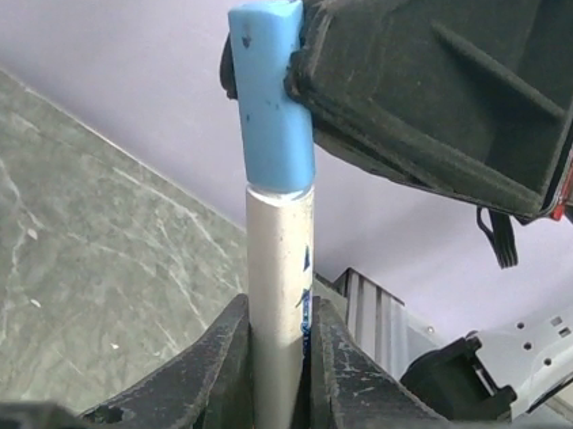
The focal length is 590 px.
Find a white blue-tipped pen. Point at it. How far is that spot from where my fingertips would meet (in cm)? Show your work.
Where the fingertips would meet: pixel (286, 310), depth: about 14.9 cm
White blue-tipped pen: pixel (262, 21), depth: about 8.9 cm
Forward = object depth - fingertip depth = 8.9 - 14.9 = -6.0 cm
Right of the fingertips: about -0.1 cm
Down from the fingertips: about -5.1 cm
Distance = sqrt(forward^2 + right^2 + down^2) = sqrt((-6.0)^2 + (-0.1)^2 + (-5.1)^2) = 7.9 cm
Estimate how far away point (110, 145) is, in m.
0.649
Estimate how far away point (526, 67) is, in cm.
13.5
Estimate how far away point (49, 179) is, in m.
0.549
